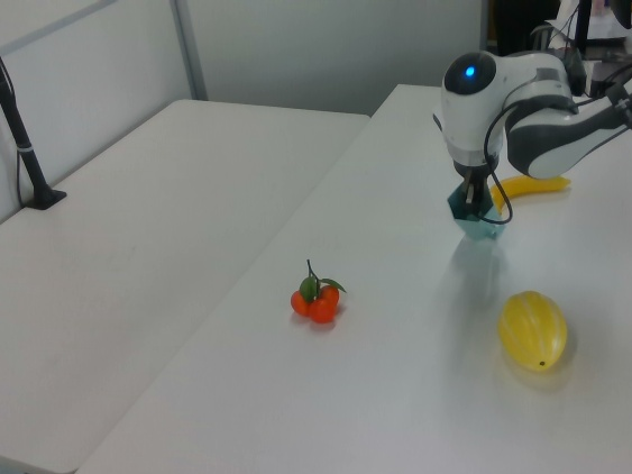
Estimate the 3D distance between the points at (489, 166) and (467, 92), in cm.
20.0
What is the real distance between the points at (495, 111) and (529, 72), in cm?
6.7
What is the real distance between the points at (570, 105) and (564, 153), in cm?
7.4
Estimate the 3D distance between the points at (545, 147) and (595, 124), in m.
0.067
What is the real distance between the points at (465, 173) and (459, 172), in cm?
1.3
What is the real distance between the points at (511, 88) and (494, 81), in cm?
4.0
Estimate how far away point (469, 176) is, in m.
1.100
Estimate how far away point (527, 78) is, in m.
0.921
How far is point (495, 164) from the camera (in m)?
1.091
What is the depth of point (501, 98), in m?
0.935
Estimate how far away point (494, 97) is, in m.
0.918
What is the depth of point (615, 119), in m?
0.863
